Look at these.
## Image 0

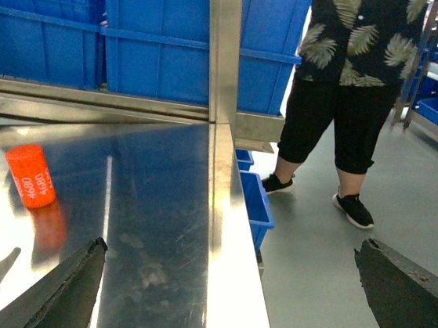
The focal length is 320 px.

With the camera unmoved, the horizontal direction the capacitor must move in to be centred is right.
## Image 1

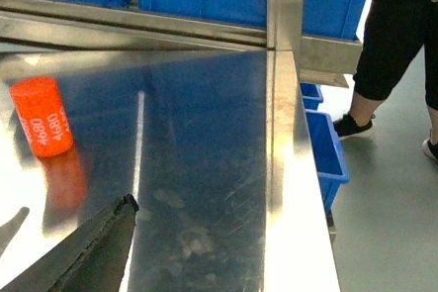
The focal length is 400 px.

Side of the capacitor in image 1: left.
